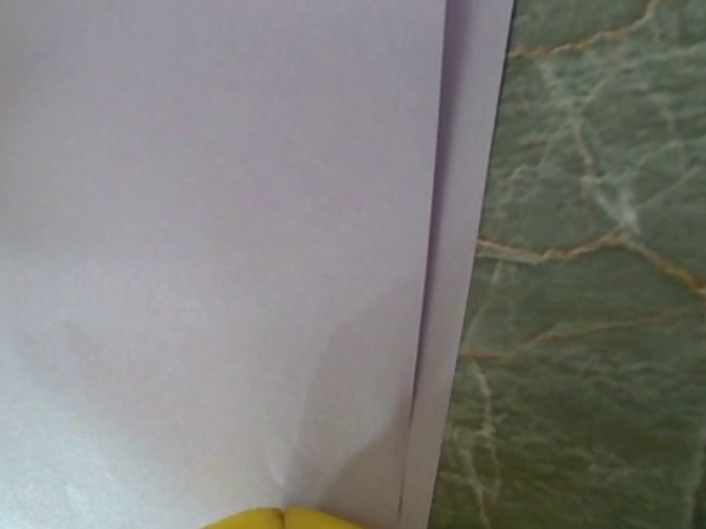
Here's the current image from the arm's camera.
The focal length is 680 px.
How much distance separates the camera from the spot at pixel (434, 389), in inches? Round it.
3 inches

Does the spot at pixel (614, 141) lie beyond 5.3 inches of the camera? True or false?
false

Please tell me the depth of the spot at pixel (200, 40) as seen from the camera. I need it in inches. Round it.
4 inches

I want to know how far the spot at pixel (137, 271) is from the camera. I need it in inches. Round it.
4 inches

